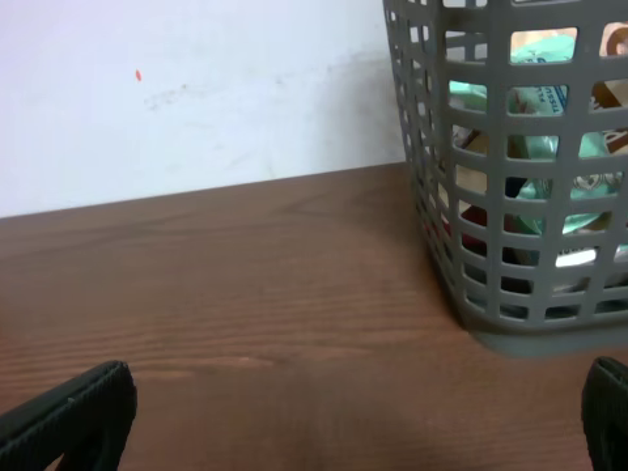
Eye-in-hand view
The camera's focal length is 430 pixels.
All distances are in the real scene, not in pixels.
Q1. The spot at (4,28) is how far from the spot at (55,111)?
A1. About 0.105 meters

Q2. For this image, determine the depth of the white wall @ (151,92). If something is missing from the image, reply "null".
A2. About 0.566 meters

Q3. Find the depth of the spot at (195,138).
A3. About 0.597 meters

